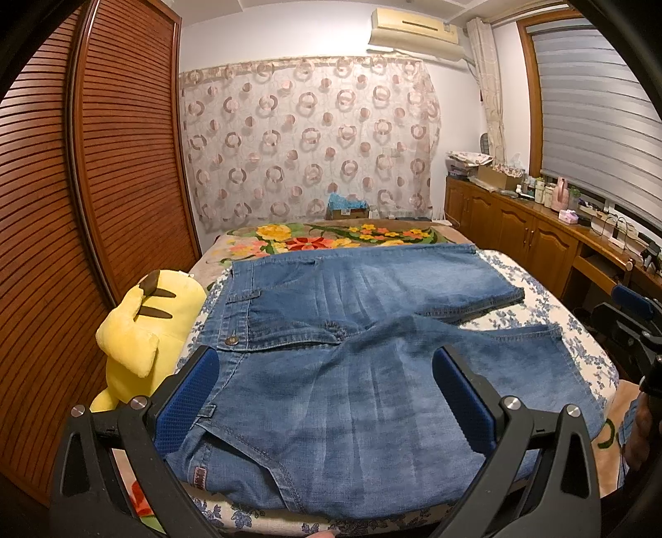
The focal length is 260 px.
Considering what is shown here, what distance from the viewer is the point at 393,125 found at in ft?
5.821

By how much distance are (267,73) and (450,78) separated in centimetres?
157.3

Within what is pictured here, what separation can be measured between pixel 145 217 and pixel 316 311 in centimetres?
81.4

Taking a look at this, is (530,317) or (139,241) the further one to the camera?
(139,241)

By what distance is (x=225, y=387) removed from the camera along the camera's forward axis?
23.4 centimetres

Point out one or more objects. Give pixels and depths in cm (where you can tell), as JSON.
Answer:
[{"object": "bright floral blanket", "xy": [331, 238], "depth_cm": 129.4}, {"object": "slatted wooden wardrobe", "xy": [104, 186]}, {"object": "bed", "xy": [538, 315], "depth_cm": 32.0}, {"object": "yellow plush toy", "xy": [141, 327], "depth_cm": 43.2}]

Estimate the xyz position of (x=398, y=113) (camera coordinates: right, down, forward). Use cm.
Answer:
(60.5, -134.9, 172.2)

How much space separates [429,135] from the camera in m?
1.798

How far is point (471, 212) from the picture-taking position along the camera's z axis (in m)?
1.762

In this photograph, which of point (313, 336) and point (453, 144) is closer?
point (313, 336)

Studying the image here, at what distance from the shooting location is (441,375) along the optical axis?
9.3 cm

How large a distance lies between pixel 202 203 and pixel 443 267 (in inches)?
81.28

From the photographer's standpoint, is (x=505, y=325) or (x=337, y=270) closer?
(x=505, y=325)

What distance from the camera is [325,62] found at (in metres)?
1.491

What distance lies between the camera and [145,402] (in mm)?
60

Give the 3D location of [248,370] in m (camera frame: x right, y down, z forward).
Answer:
(-0.081, 0.099, 0.254)

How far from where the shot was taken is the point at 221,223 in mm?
2060

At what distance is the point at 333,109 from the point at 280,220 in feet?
3.387
